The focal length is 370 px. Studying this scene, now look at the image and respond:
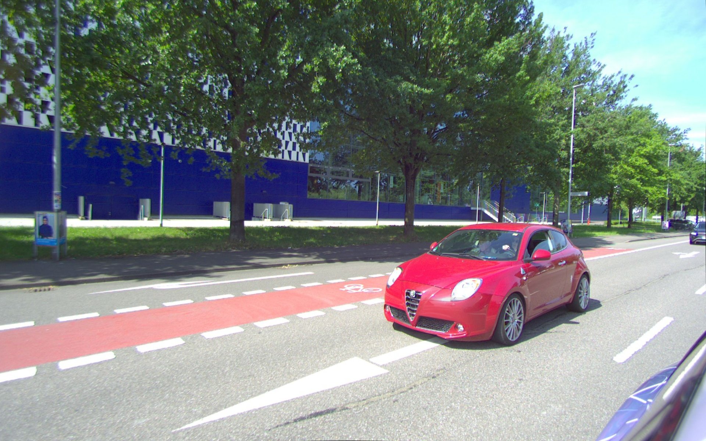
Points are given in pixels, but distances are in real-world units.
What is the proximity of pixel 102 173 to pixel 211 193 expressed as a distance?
22.5 ft

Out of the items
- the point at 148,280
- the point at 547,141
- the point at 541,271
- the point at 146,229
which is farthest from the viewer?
the point at 547,141

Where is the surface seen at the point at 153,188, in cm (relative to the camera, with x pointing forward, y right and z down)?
(2466, -1315, -182)

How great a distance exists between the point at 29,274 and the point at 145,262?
2.44 m

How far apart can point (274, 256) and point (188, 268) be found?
3.20 metres

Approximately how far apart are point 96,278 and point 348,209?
1107 inches

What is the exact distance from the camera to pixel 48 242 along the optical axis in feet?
32.2

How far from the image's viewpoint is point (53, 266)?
351 inches

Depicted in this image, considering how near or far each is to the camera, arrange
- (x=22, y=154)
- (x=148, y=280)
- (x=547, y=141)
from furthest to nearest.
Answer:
(x=547, y=141) → (x=22, y=154) → (x=148, y=280)

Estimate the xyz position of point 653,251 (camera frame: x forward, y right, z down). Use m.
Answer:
(18.00, 15.08, 1.65)

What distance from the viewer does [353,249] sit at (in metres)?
14.9

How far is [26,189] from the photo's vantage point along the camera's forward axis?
2058 cm

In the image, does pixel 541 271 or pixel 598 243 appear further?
pixel 598 243

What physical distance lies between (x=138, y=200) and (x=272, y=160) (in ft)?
33.7

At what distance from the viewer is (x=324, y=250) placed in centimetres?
1433

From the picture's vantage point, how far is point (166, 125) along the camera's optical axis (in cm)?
1205

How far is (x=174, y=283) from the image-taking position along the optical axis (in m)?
7.92

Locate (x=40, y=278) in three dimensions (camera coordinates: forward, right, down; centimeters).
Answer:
(771, -649, 127)

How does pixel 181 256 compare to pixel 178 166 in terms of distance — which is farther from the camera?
pixel 178 166

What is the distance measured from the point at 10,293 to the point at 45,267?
234 centimetres

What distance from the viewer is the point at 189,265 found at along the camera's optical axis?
993 centimetres

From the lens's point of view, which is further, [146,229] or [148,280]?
[146,229]

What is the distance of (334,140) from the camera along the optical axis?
22002mm
